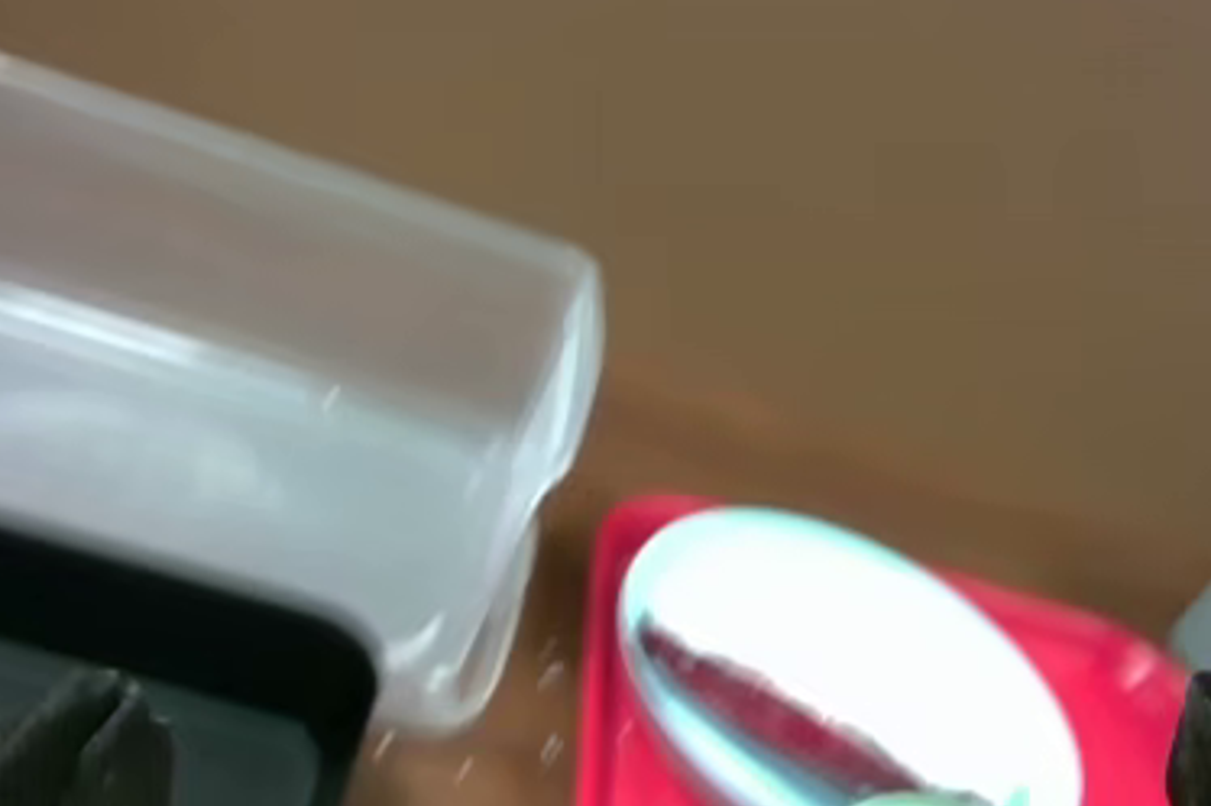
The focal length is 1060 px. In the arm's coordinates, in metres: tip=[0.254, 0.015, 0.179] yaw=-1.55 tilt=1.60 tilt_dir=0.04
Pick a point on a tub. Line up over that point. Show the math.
Tub: pixel (118, 386)
Where the gripper would land: below the picture
Error right in the picture ≈ -0.173 m
Error up in the picture ≈ 0.313 m
Picture right, in the arm's axes = (cos(yaw), sin(yaw)) = (cos(-1.55), sin(-1.55)) = (0.021, -1.000)
Picture up, in the arm's axes = (-sin(yaw), cos(yaw)) = (1.000, 0.021)
Move = error right · picture right + error up · picture up = -0.173 · (0.021, -1.000) + 0.313 · (1.000, 0.021) = (0.309, 0.180) m
New position = tip + move = (0.254, 0.015) + (0.309, 0.180) = (0.563, 0.195) m
Length of the move = √(0.309² + 0.180²) = 0.358 m
Lined up already (within 0.02 m)? 0.358 ≥ 0.02, so no
